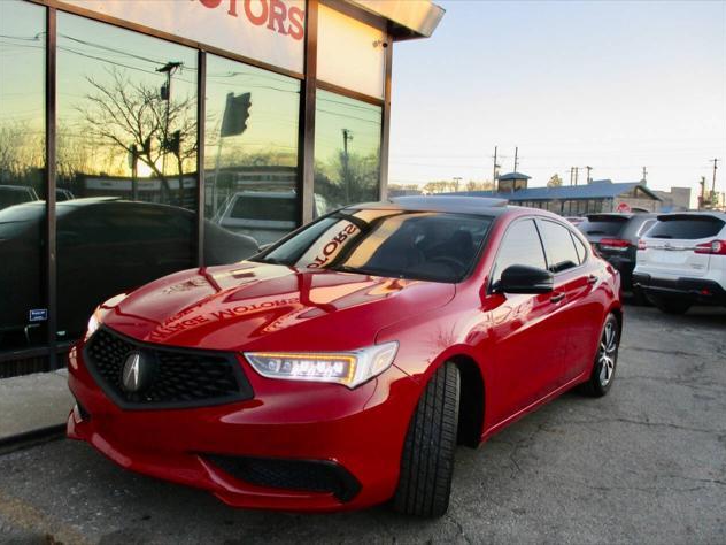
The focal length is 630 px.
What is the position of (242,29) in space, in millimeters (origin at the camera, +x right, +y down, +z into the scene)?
(-1272, -2574, 6645)

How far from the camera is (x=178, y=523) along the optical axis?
2.79 metres

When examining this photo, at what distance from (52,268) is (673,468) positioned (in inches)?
184

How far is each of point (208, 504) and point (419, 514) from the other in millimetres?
999

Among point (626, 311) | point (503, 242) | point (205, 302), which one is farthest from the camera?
point (626, 311)

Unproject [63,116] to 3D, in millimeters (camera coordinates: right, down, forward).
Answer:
(-2488, -1294, 5215)

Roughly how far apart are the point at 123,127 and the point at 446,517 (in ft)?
14.8

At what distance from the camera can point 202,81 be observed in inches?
245

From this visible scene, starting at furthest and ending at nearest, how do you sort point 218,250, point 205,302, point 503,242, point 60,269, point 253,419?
1. point 218,250
2. point 60,269
3. point 503,242
4. point 205,302
5. point 253,419

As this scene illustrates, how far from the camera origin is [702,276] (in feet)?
28.8

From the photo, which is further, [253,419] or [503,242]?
[503,242]

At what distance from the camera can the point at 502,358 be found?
3.36 metres

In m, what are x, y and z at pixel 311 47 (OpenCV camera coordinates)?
(-0.61, -2.67, 7.45)

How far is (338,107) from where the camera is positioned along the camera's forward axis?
27.1ft

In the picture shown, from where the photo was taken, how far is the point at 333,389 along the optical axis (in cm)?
243

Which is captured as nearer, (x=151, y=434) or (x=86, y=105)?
(x=151, y=434)

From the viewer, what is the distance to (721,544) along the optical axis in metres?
2.92

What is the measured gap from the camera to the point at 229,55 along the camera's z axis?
21.3ft

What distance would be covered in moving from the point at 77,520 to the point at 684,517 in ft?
9.55

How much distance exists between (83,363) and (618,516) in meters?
2.69

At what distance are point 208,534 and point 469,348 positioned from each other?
1.44 m

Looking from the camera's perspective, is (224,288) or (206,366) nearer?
(206,366)

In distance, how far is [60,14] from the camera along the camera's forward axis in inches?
196
